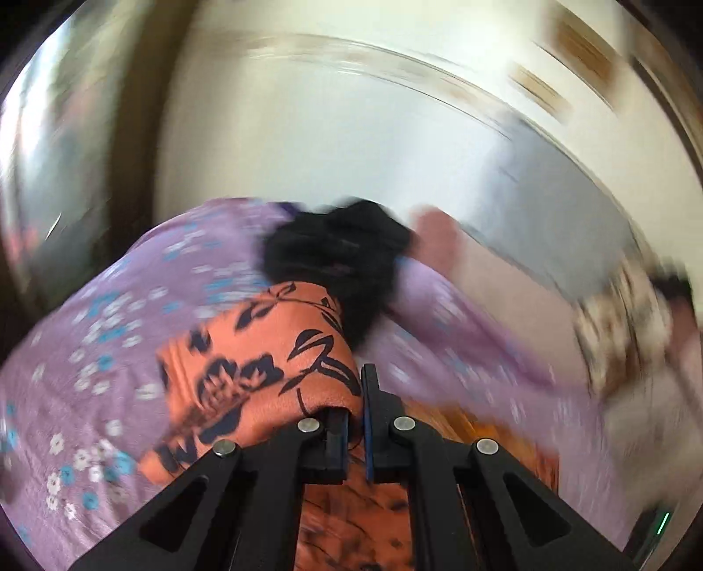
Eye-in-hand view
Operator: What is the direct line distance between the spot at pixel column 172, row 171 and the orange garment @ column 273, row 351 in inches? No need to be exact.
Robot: Approximately 41 inches
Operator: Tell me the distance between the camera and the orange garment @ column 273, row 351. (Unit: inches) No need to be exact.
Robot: Approximately 5 inches
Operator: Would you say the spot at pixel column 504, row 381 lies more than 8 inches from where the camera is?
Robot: Yep
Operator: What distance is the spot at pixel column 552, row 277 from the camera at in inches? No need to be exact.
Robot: Approximately 26 inches
